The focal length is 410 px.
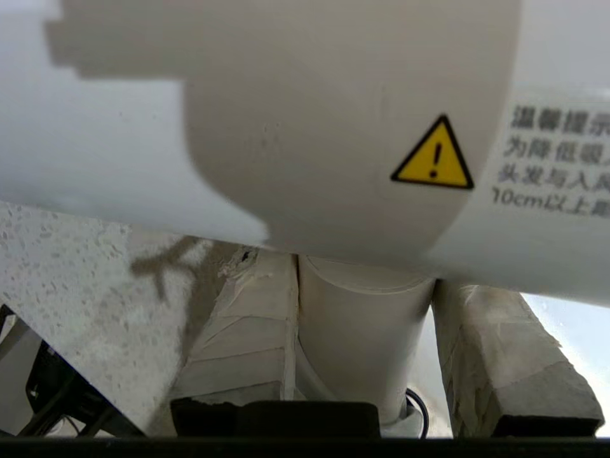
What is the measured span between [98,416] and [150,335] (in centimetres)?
81.2

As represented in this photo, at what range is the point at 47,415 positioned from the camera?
2.918 feet

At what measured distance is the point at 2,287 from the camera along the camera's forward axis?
0.737 ft

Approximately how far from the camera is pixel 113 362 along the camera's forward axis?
0.762 feet

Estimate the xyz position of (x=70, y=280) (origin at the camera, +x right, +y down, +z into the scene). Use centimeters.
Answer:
(-12.3, 2.7, 22.1)

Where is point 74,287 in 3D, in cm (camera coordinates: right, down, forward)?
(-12.1, 3.1, 22.2)

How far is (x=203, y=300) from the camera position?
0.725 ft

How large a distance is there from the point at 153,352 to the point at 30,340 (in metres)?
0.815

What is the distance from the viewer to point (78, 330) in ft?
0.750

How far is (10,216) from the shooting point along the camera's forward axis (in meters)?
0.214

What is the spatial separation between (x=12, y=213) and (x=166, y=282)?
8.3cm

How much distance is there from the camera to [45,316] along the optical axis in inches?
8.96

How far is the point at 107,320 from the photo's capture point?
8.88 inches

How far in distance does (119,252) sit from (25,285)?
56mm

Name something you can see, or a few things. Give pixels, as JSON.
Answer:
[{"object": "yellow warning triangle", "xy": [434, 156]}]
